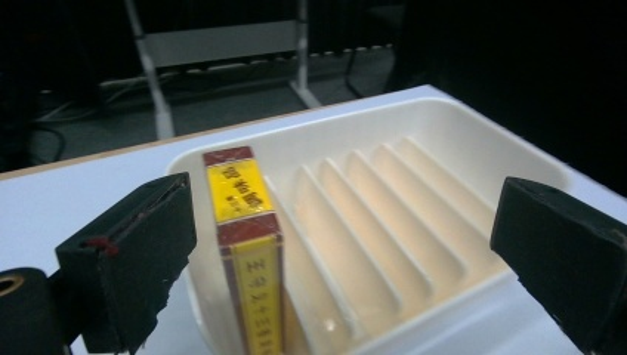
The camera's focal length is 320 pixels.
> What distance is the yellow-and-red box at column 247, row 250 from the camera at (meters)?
Maybe 0.116 meters.
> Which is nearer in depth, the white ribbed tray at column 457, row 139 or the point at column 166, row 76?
The white ribbed tray at column 457, row 139, I think.
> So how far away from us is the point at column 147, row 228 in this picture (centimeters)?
I'd estimate 6.6 centimeters.
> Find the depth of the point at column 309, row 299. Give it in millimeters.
It's about 177 millimeters away.
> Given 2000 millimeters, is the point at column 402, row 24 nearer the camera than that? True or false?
true
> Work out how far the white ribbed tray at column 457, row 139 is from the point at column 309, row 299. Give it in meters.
Close to 0.184 meters.
